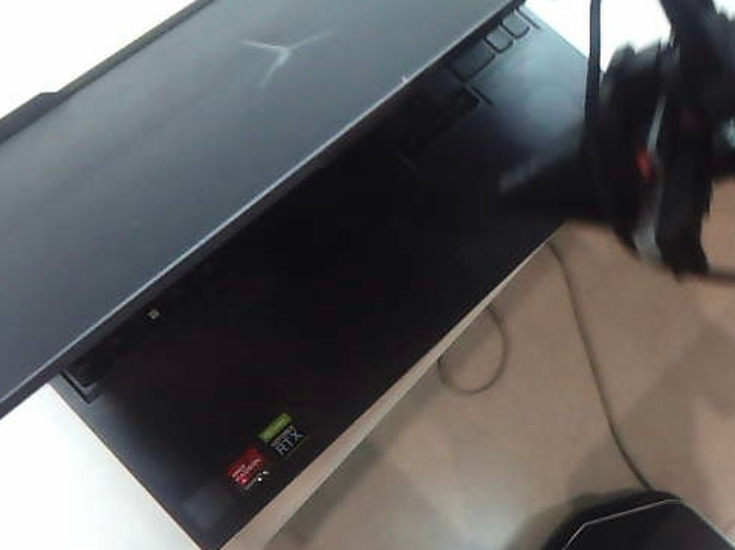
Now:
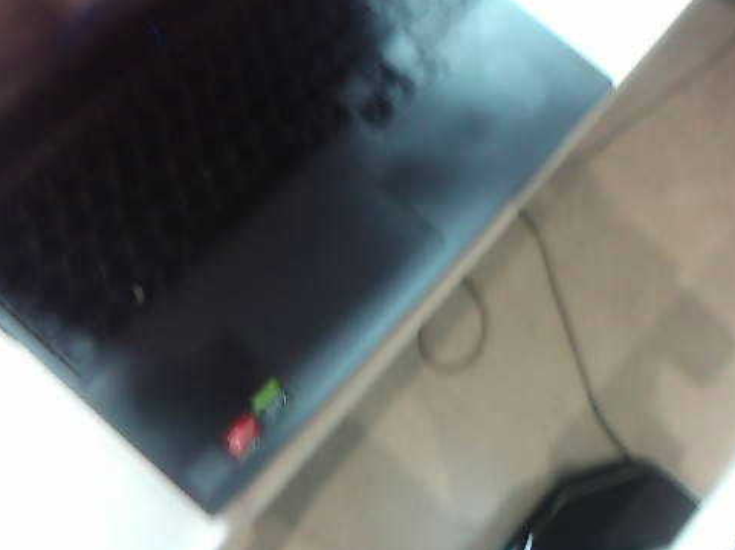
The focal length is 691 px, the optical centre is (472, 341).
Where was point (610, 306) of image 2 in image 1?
[634, 333]
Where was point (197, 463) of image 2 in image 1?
[198, 499]
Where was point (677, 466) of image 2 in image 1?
[701, 501]
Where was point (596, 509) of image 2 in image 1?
[615, 543]
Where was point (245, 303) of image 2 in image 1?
[260, 328]
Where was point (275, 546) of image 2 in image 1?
out of view
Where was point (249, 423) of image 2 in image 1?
[256, 460]
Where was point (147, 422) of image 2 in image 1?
[153, 450]
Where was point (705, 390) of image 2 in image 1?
[730, 423]
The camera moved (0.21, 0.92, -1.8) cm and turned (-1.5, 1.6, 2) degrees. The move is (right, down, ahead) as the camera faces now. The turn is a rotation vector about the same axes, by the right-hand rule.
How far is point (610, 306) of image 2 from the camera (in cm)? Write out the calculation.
Match in image 1: (634, 333)
Lens distortion: small
Without the rotation = (634, 333) rotated by (1.5, -1.6, -2) degrees = (613, 310)
Shift in y = 310 - 306 = 4 px, too small to triangulate
Depth ≈ 124.2 cm
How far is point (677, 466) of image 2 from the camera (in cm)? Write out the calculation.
Match in image 1: (701, 501)
Lens distortion: small
Without the rotation = (701, 501) rotated by (1.5, -1.6, -2) degrees = (684, 473)
Shift in x = 684 - 677 = 7 px, too small to triangulate
Depth ≈ 118.3 cm
